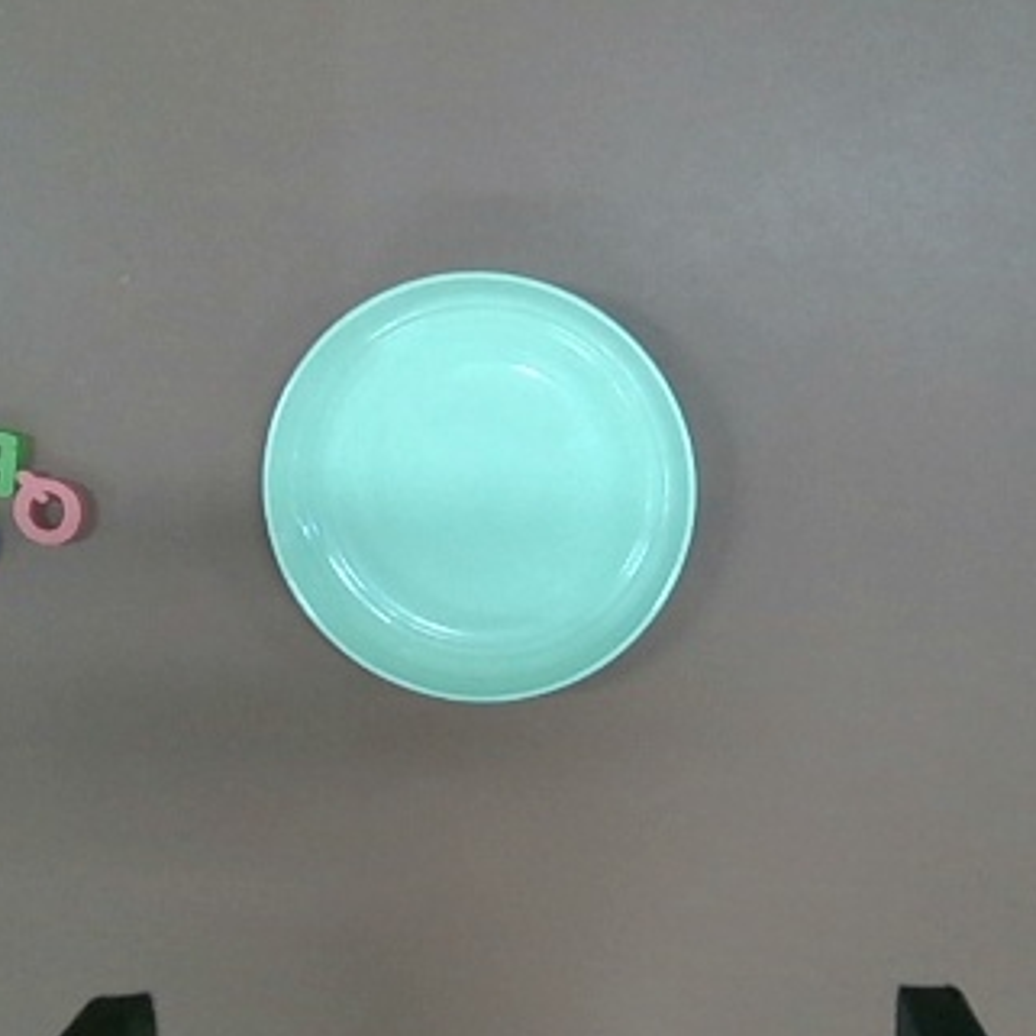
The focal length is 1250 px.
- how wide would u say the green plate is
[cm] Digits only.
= 19.9
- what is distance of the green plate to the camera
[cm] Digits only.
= 59.3
